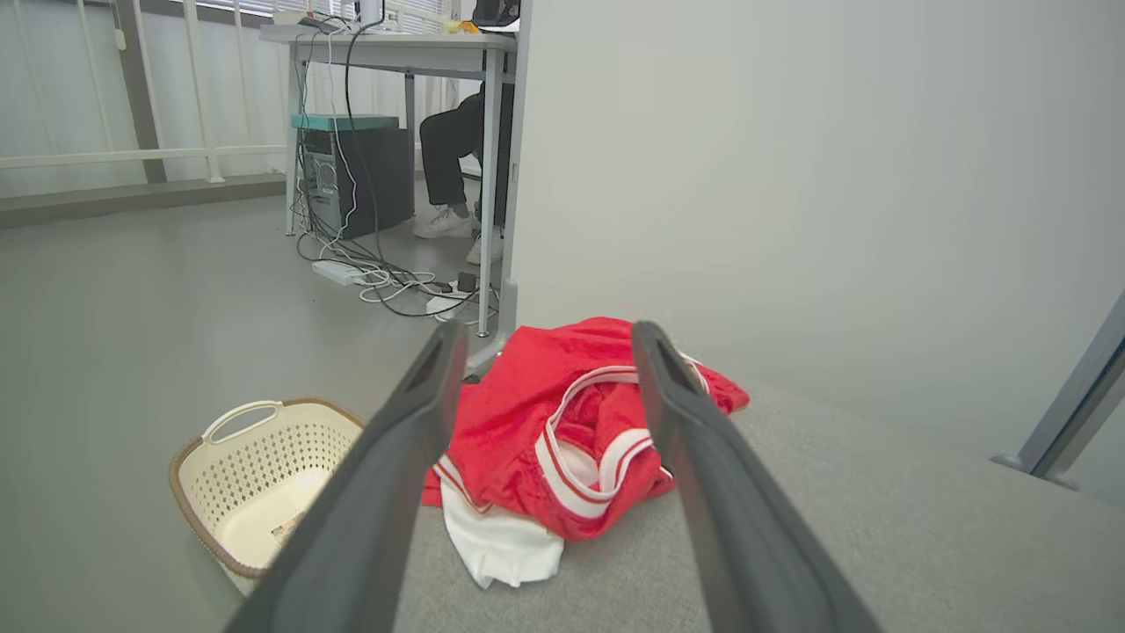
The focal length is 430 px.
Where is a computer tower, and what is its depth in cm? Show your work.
Pixel: (330, 148)
Edges: (304, 180), (409, 165)
Size in pixels = √((409 − 304)² + (180 − 165)²) = 106 px
Physical size ≈ 46.7 cm
Depth = focal length × physical size / size in pixels = 430 × 46.7 / 106 = 189.4 cm
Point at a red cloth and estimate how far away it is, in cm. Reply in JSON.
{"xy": [568, 471], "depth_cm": 26.5}
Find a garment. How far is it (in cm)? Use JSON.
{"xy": [451, 133], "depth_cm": 169.8}
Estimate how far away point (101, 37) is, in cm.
181.8
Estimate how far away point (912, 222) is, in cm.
60.9
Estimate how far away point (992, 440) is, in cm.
63.1
